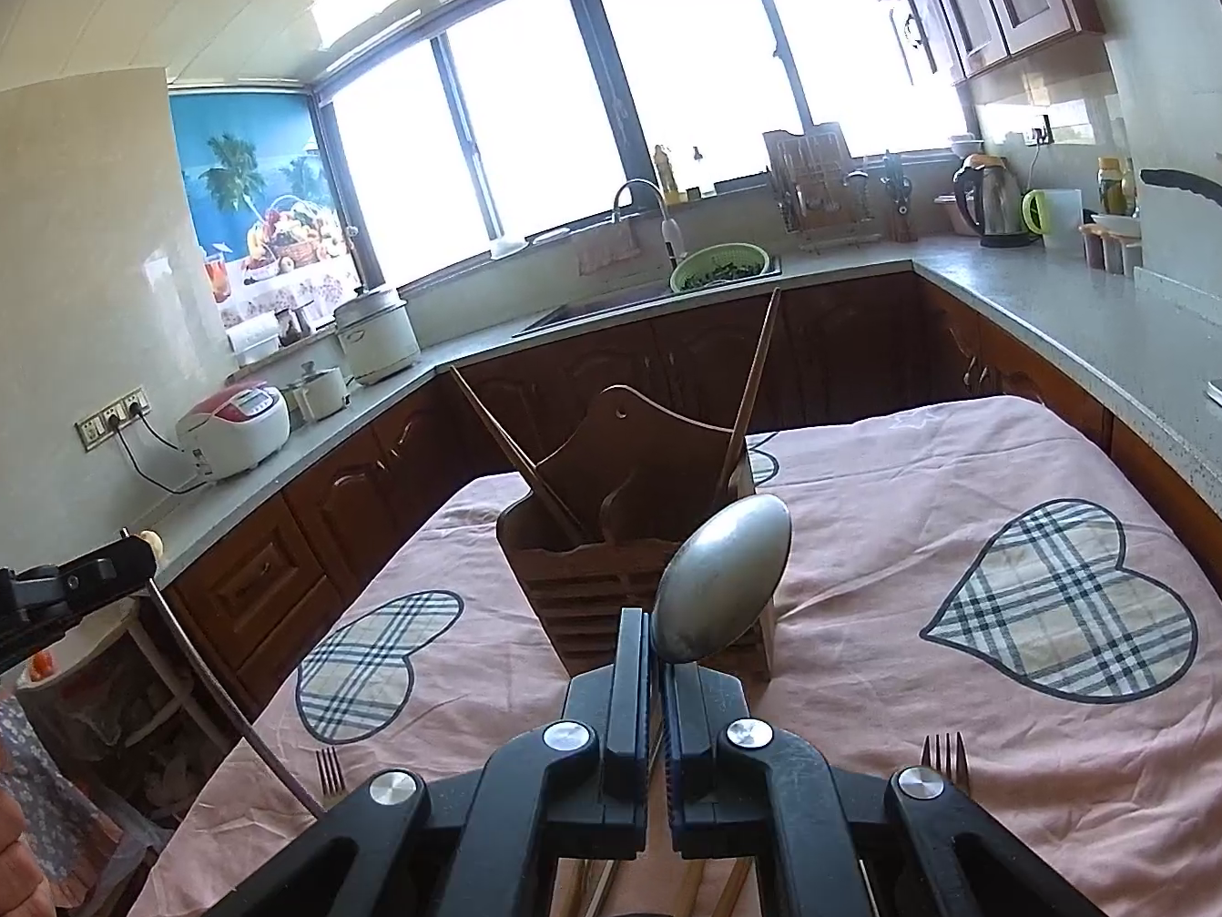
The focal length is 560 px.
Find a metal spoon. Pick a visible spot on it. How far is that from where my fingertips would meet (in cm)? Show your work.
Where the fingertips would meet: at (650, 633), depth: about 12.9 cm
Metal spoon: at (717, 584), depth: about 10.0 cm
Ahead = object depth - fingertip depth = 10.0 - 12.9 = -2.9 cm
Right of the fingertips: about 1.2 cm
Down from the fingertips: about -1.8 cm
Straight-line distance = sqrt(ahead^2 + right^2 + down^2) = sqrt((-2.9)^2 + 1.2^2 + (-1.8)^2) = 3.6 cm
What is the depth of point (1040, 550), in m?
0.345
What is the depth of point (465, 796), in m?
0.068
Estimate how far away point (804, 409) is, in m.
1.495
